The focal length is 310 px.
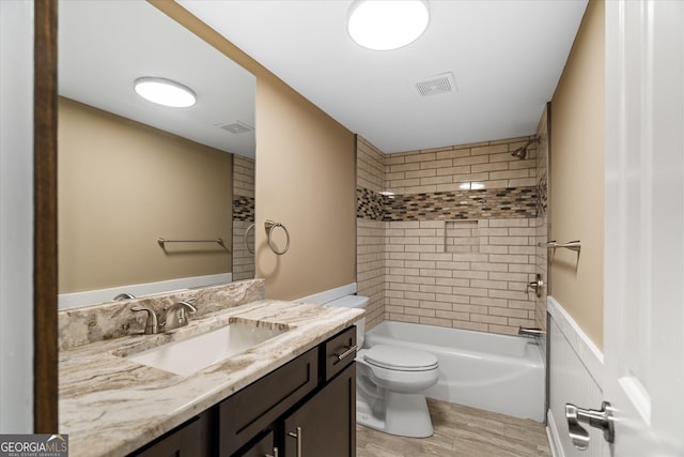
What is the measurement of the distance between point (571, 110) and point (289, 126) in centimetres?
162

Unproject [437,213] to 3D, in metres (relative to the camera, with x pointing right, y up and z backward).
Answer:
(1.04, 0.16, -3.39)

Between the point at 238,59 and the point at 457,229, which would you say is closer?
the point at 238,59

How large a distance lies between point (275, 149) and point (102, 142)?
95cm

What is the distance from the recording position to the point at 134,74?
4.00 feet

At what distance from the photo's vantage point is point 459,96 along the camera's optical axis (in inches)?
86.0

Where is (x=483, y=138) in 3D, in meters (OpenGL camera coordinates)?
(1.40, 0.89, -3.08)

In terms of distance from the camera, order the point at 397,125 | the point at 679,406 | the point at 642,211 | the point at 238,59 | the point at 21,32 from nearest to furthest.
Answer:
the point at 21,32 < the point at 679,406 < the point at 642,211 < the point at 238,59 < the point at 397,125

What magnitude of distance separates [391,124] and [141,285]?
2.24 meters

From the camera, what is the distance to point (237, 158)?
5.44 feet

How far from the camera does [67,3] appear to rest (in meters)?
1.02

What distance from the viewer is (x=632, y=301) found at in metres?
0.51

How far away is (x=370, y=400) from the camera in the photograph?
247 cm

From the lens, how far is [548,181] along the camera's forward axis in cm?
222

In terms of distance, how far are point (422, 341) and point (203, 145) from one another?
2.84 meters

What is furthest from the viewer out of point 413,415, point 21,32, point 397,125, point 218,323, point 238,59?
point 397,125

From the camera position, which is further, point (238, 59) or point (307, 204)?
point (307, 204)

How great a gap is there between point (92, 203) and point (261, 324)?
2.48 ft

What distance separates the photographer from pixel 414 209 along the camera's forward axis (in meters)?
3.50

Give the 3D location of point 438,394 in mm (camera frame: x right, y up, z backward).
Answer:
(811, -1389, -2615)

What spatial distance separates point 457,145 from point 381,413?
104 inches

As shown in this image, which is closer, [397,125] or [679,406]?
[679,406]

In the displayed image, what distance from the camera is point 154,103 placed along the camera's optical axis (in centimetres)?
128
